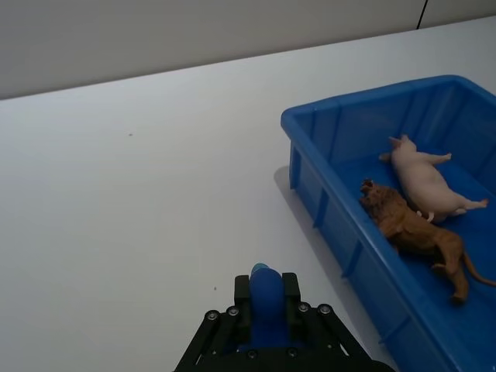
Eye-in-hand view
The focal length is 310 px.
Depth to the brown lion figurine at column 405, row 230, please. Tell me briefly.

Somewhere near 21.5 cm.

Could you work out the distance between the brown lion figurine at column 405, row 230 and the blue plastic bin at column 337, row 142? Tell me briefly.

It's about 9.3 cm.

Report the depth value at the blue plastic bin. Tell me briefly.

I'd say 26.8 cm.

